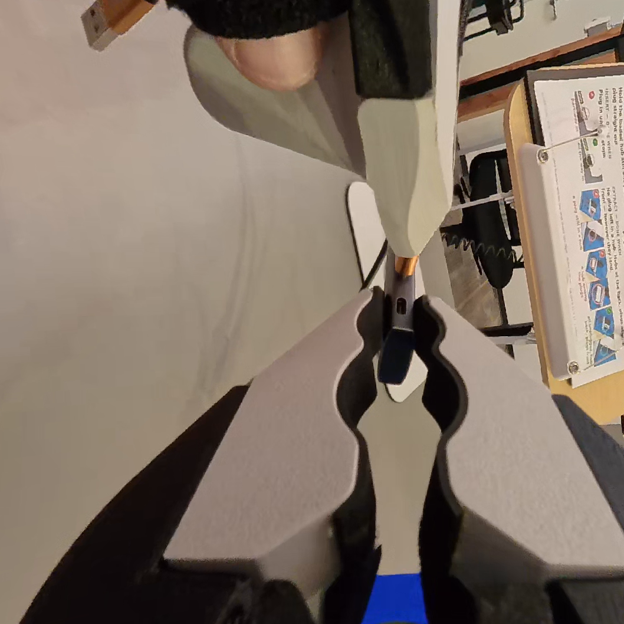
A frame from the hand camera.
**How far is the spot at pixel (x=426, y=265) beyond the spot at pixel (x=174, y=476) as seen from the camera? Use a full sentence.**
The spot at pixel (x=426, y=265) is more remote from the camera than the spot at pixel (x=174, y=476) by 0.557 m.

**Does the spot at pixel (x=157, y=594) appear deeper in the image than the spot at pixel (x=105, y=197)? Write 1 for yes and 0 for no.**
0

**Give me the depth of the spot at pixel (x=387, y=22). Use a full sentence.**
In camera coordinates, the spot at pixel (x=387, y=22) has a depth of 0.081 m.

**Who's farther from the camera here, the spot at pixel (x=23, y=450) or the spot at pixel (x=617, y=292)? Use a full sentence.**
Between the spot at pixel (x=23, y=450) and the spot at pixel (x=617, y=292), the object deeper in the scene is the spot at pixel (x=617, y=292).

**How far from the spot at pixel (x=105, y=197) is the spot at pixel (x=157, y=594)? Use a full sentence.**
distance from the spot at pixel (x=157, y=594) to the spot at pixel (x=105, y=197) is roughly 0.217 m

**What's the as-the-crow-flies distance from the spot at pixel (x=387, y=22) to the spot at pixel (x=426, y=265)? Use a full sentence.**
From the spot at pixel (x=387, y=22) to the spot at pixel (x=426, y=265) it is 0.575 m.

